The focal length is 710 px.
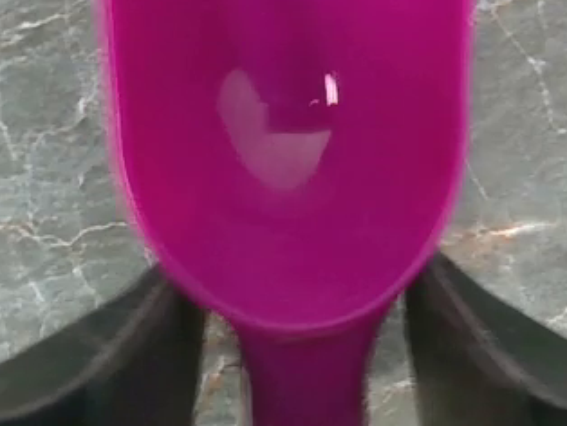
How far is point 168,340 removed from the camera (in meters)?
0.112

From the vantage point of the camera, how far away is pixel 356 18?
0.370 feet

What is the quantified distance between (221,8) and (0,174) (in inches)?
2.59

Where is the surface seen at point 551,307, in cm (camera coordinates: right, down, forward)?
(6.3, 2.2, 16.4)

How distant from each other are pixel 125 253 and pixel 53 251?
1.5cm

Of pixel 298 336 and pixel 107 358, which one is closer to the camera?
pixel 107 358

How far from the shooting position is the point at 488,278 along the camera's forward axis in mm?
162

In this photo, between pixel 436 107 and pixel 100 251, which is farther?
pixel 100 251

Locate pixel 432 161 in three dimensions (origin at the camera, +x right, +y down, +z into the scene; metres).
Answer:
(0.023, -0.008, 0.110)

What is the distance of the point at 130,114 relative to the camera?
11.4cm

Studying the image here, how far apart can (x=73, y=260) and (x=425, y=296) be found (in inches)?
3.02

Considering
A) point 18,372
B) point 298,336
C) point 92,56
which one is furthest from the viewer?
point 92,56

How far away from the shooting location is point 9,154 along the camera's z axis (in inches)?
5.87

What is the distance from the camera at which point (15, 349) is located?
0.157 m

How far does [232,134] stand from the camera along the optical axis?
0.114 meters

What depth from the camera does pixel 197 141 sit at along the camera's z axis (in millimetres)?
114

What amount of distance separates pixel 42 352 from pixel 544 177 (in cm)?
11.5

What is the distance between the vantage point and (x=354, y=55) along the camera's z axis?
0.371ft

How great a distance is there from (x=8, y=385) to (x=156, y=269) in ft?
0.156

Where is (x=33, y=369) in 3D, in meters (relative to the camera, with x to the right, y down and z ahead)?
(-0.029, 0.018, 0.086)

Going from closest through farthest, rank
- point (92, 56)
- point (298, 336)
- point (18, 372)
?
point (18, 372) < point (298, 336) < point (92, 56)

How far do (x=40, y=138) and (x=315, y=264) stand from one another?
72 mm

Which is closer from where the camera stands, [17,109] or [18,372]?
[18,372]
